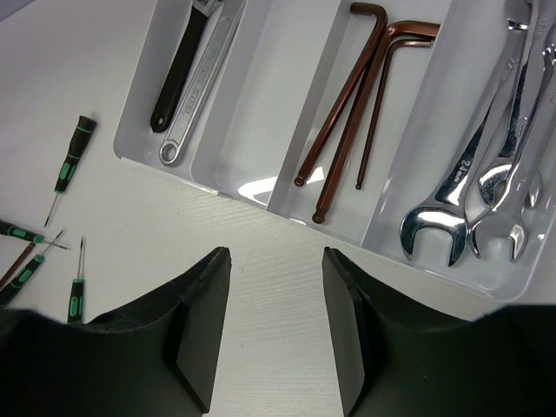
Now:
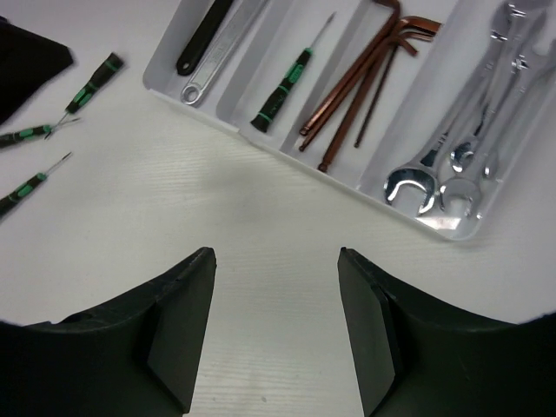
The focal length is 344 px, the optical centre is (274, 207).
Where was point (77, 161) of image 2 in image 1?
[69, 237]
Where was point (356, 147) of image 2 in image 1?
[359, 188]
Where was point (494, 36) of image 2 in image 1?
[511, 26]
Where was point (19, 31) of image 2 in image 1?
moved
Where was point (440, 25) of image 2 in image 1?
[438, 26]
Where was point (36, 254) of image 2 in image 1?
hidden
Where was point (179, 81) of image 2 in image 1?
[155, 139]
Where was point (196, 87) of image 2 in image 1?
[173, 143]
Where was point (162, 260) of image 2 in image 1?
hidden
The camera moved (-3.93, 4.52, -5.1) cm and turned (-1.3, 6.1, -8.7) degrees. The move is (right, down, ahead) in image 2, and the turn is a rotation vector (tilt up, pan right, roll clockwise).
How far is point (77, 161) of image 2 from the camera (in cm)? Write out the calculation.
Same point in image 1: (69, 237)
Lens distortion: small
With the camera's turn undone = (69, 237) rotated by (1.3, -6.1, 8.7) degrees = (14, 195)
Disparity in x = 14 - 77 = -63 px
Pixels from centre = 14 - 274 = -260 px
Depth = (focal length · move right - pixels from centre · move ahead) / disparity = (344 · (-3.93) - (-260) · (-5.1)) / (-63) = (-1351.92 - 1326) / (-63) = -2677.92 / (-63) = 42.5 cm
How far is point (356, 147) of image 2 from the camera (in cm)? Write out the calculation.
Same point in image 1: (359, 188)
Lens distortion: small
With the camera's turn undone = (359, 188) rotated by (1.3, -6.1, 8.7) degrees = (324, 191)
Disparity in y = 191 - 147 = 44 px
Pixels from centre = 191 - 207 = -16 px
Depth = (focal length · move down - pixels from centre · move ahead) / disparity = (344 · 4.52 - (-16) · (-5.1)) / 44 = (1554.88 - 81.6) / 44 = 1473.28 / 44 = 33.5 cm
